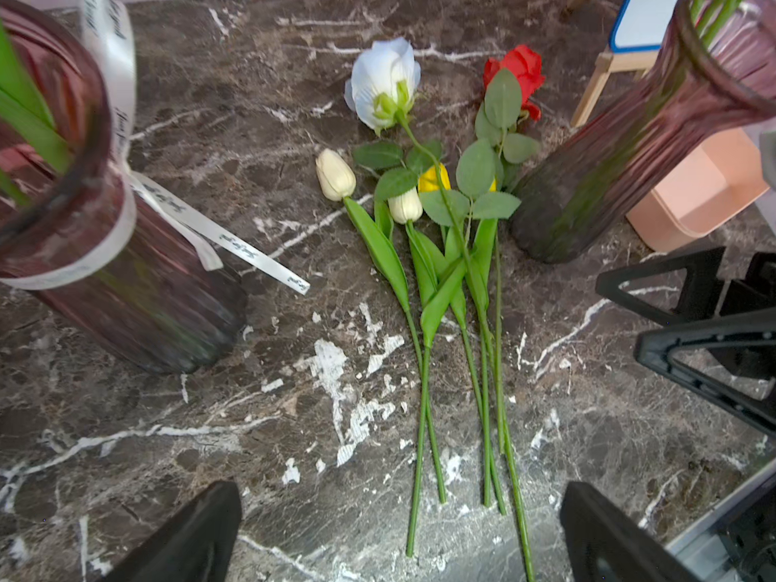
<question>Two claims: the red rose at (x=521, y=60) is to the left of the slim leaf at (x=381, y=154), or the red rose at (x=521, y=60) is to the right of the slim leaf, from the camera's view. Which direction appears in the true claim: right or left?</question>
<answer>right</answer>
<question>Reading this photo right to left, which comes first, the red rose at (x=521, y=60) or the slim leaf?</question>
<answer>the red rose</answer>
